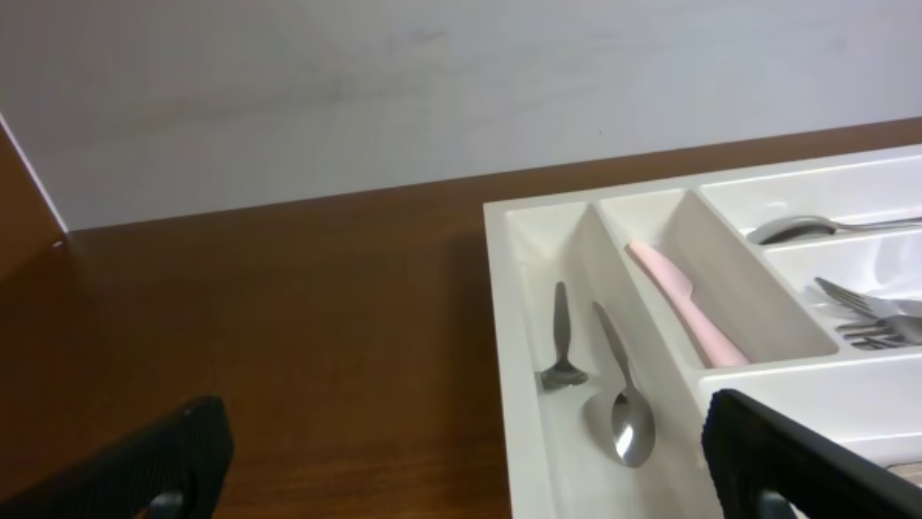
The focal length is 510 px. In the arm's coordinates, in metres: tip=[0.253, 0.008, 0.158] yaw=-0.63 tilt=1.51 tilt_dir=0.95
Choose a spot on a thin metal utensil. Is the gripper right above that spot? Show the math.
Thin metal utensil: pixel (564, 377)
Going straight down, the gripper lands: below the picture
Offset right in the picture ~ 0.039 m
Offset up in the picture ~ 0.164 m
Picture right, in the arm's axes = (cos(yaw), sin(yaw)) = (cos(-0.63), sin(-0.63)) = (0.808, -0.589)
Picture up, in the arm's axes = (-sin(yaw), cos(yaw)) = (0.589, 0.808)
Move = offset right * picture right + offset up * picture up = 0.039 * (0.808, -0.589) + 0.164 * (0.589, 0.808) = (0.128, 0.110) m
Goal = tip + move = (0.253, 0.008) + (0.128, 0.110) = (0.381, 0.118) m
Distance to move = sqrt(0.128**2 + 0.110**2) = 0.169 m
Lined up (within 0.02 m)? 0.169 >= 0.02, so no
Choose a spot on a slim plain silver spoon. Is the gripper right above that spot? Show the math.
Slim plain silver spoon: pixel (808, 222)
Going straight down, the gripper lands: below the picture
Offset right in the picture ~ 0.259 m
Offset up in the picture ~ 0.297 m
Picture right, in the arm's axes = (cos(yaw), sin(yaw)) = (cos(-0.63), sin(-0.63)) = (0.808, -0.589)
Picture up, in the arm's axes = (-sin(yaw), cos(yaw)) = (0.589, 0.808)
Move = offset right * picture right + offset up * picture up = 0.259 * (0.808, -0.589) + 0.297 * (0.589, 0.808) = (0.384, 0.087) m
Goal = tip + move = (0.253, 0.008) + (0.384, 0.087) = (0.637, 0.095) m
Distance to move = sqrt(0.384**2 + 0.087**2) = 0.394 m
Lined up (within 0.02 m)? 0.394 >= 0.02, so no
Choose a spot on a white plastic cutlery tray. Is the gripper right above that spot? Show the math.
White plastic cutlery tray: pixel (877, 397)
Going straight down, the gripper lands: below the picture
Offset right in the picture ~ 0.186 m
Offset up in the picture ~ 0.110 m
Picture right, in the arm's axes = (cos(yaw), sin(yaw)) = (cos(-0.63), sin(-0.63)) = (0.808, -0.589)
Picture up, in the arm's axes = (-sin(yaw), cos(yaw)) = (0.589, 0.808)
Move = offset right * picture right + offset up * picture up = 0.186 * (0.808, -0.589) + 0.110 * (0.589, 0.808) = (0.215, -0.021) m
Goal = tip + move = (0.253, 0.008) + (0.215, -0.021) = (0.468, -0.013) m
Distance to move = sqrt(0.215**2 + (-0.021)**2) = 0.216 m
Lined up (within 0.02 m)? 0.216 >= 0.02, so no
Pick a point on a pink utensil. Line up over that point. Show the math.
Pink utensil: pixel (722, 350)
Going straight down, the gripper lands: below the picture
Offset right in the picture ~ 0.136 m
Offset up in the picture ~ 0.167 m
Picture right, in the arm's axes = (cos(yaw), sin(yaw)) = (cos(-0.63), sin(-0.63)) = (0.808, -0.589)
Picture up, in the arm's axes = (-sin(yaw), cos(yaw)) = (0.589, 0.808)
Move = offset right * picture right + offset up * picture up = 0.136 * (0.808, -0.589) + 0.167 * (0.589, 0.808) = (0.208, 0.055) m
Goal = tip + move = (0.253, 0.008) + (0.208, 0.055) = (0.461, 0.063) m
Distance to move = sqrt(0.208**2 + 0.055**2) = 0.215 m
Lined up before moving (within 0.02 m)? 0.215 >= 0.02, so no
